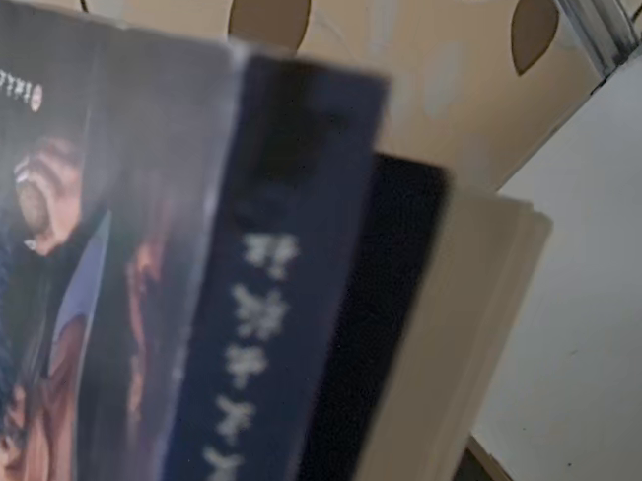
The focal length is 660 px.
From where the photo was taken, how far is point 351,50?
2.348 ft

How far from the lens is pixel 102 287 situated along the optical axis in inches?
2.99

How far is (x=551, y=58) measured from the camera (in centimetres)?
81.0

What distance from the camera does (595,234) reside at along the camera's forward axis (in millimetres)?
607

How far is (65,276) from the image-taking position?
0.085 meters

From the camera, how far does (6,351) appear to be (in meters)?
0.100

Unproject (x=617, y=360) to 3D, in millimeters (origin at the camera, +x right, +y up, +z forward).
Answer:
(190, -78, 512)

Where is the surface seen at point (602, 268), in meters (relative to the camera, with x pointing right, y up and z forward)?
(0.202, -0.022, 0.577)

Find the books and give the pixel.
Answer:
(115, 413)

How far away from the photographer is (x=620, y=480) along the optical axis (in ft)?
1.475

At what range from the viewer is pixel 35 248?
0.310 feet
